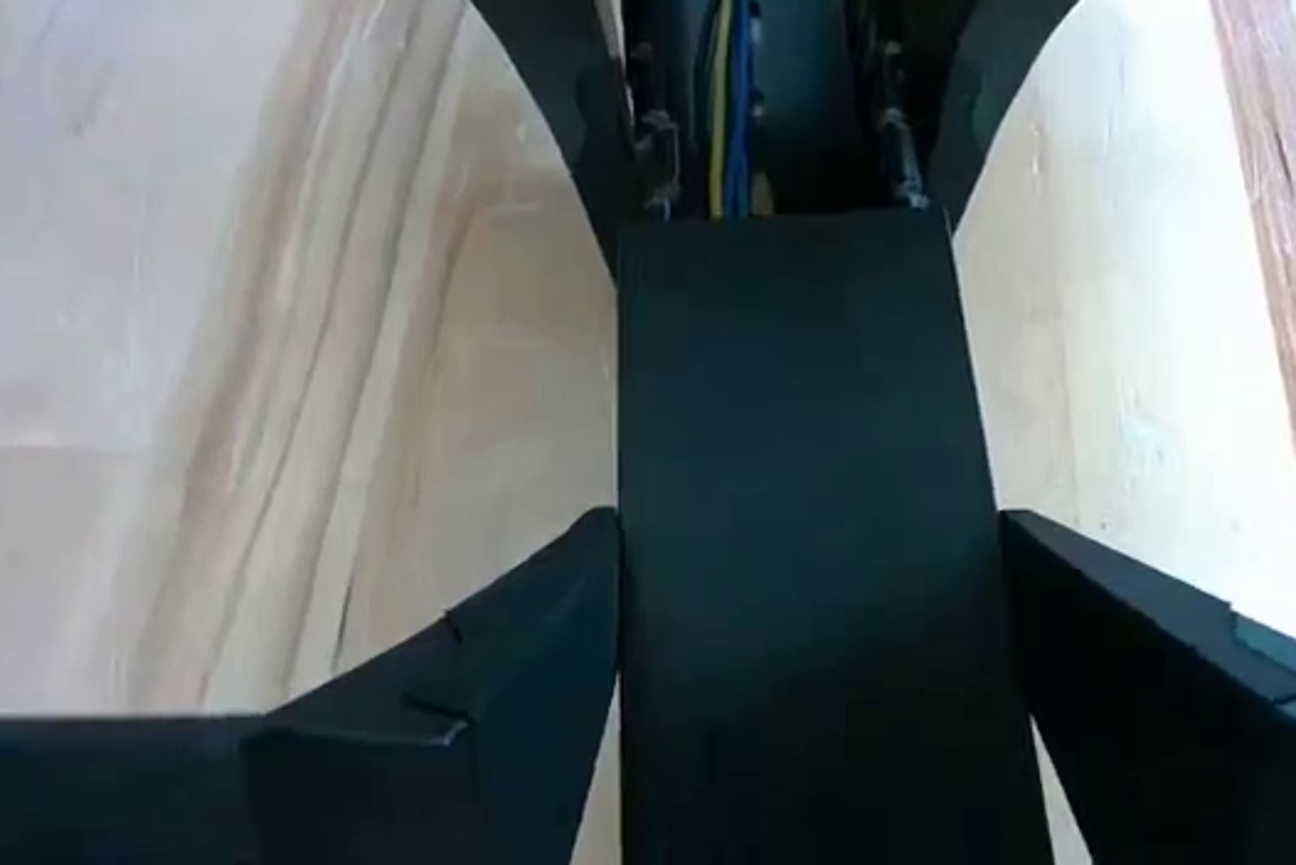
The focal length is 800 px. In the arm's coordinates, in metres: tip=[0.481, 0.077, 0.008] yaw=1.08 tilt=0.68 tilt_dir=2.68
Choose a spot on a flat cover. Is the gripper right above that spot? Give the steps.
Flat cover: pixel (804, 521)
Spot straight below the gripper: (842, 559)
Offset right in the image ≈ -0.006 m
Offset up in the image ≈ 0.003 m
Image right, in the arm's axes = (cos(yaw), sin(yaw)) = (cos(1.08), sin(1.08)) = (0.471, 0.882)
Image up, in the arm's axes = (-sin(yaw), cos(yaw)) = (-0.882, 0.471)
Move = offset right × image right + offset up × image up = -0.006 × (0.471, 0.882) + 0.003 × (-0.882, 0.471) = (-0.005, -0.004) m
New position = tip + move = (0.481, 0.077) + (-0.005, -0.004) = (0.476, 0.073) m
Distance to move = √((-0.005)² + (-0.004)²) = 0.006 m
Lined up (within 0.02 m)? 0.006 < 0.02, so yes
